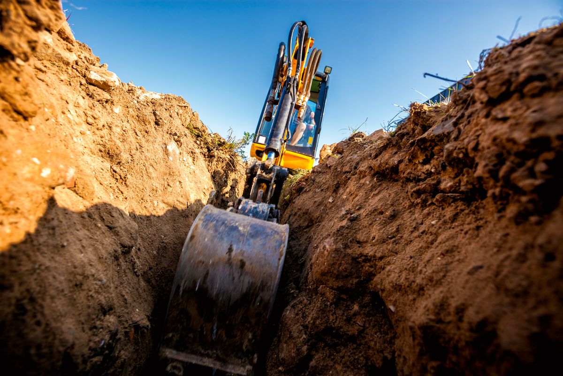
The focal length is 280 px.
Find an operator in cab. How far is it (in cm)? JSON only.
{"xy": [304, 129], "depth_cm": 428.3}
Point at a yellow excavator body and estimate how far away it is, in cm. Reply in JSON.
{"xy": [285, 158], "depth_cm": 406.7}
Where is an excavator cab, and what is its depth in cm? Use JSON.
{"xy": [309, 135], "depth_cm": 436.2}
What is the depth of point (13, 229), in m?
1.474
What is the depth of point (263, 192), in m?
2.727
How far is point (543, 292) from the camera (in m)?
1.219
